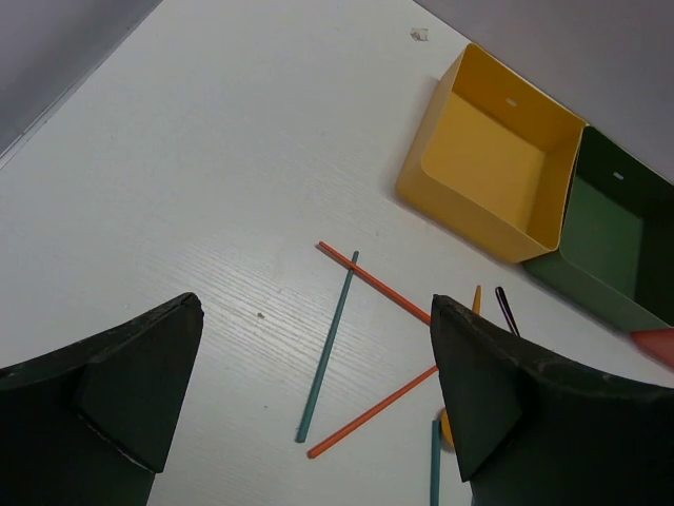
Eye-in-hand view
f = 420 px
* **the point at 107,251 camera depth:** 351 mm.
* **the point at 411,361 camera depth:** 411 mm.
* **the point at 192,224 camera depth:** 380 mm.
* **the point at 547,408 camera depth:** 69 mm.
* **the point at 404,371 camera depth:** 405 mm.
